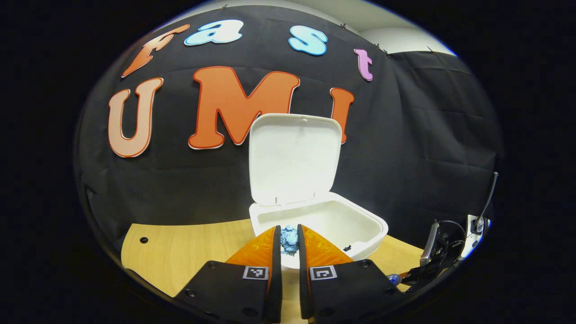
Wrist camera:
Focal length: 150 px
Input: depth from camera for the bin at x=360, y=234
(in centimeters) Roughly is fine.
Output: about 23 cm
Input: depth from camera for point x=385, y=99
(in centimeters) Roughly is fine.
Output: about 58 cm
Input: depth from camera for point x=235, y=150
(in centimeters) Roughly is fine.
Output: about 46 cm
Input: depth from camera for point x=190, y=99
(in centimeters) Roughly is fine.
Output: about 32 cm
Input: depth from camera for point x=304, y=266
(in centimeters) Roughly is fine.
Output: about 7 cm
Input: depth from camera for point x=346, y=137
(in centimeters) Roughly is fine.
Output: about 62 cm
